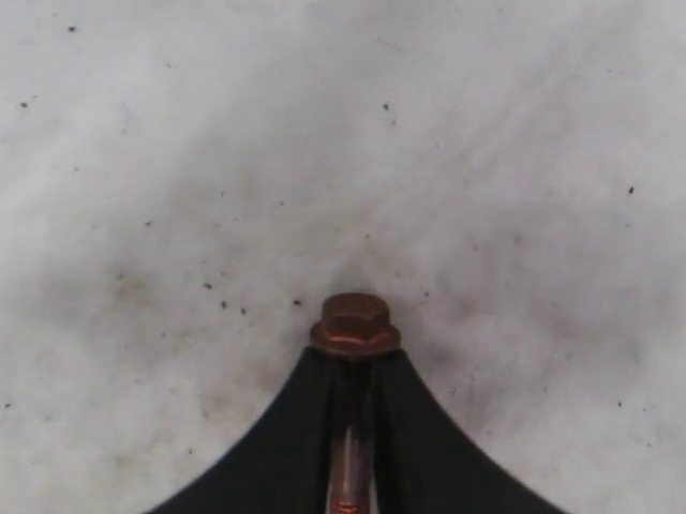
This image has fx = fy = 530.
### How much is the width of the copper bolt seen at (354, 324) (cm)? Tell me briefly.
The copper bolt seen at (354, 324) is roughly 1.8 centimetres across.

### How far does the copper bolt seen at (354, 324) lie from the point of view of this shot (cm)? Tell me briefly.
The depth of the copper bolt seen at (354, 324) is 11.5 centimetres.

